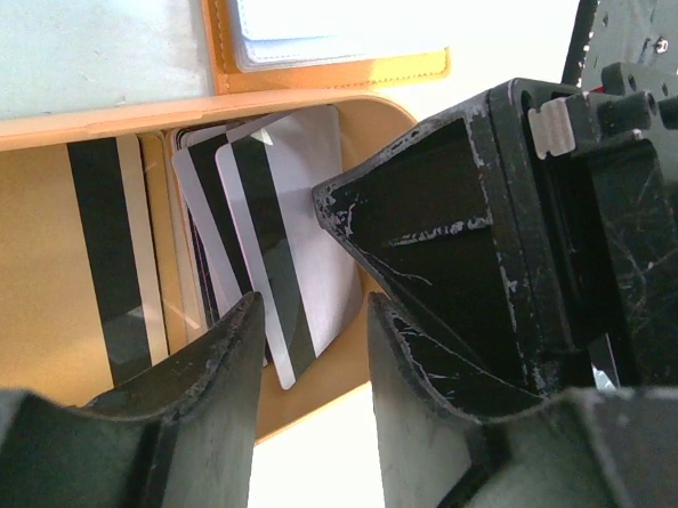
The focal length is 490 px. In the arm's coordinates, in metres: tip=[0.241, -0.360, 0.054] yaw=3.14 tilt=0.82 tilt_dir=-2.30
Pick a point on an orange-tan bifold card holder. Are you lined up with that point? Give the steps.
Orange-tan bifold card holder: pixel (397, 70)
Going straight down, the gripper lands at: (269, 273)
Error right in the picture ≈ 0.065 m
Error up in the picture ≈ 0.068 m
Picture right, in the arm's axes = (cos(yaw), sin(yaw)) = (cos(3.14), sin(3.14)) = (-1.000, 0.002)
Picture up, in the arm's axes = (-sin(yaw), cos(yaw)) = (-0.002, -1.000)
Move = error right · picture right + error up · picture up = 0.065 · (-1.000, 0.002) + 0.068 · (-0.002, -1.000) = (-0.065, -0.068) m
Target = tip + move = (0.241, -0.360) + (-0.065, -0.068) = (0.176, -0.428) m
Length of the move = √((-0.065)² + (-0.068)²) = 0.094 m
Lined up (within 0.02 m)? 0.094 ≥ 0.02, so no
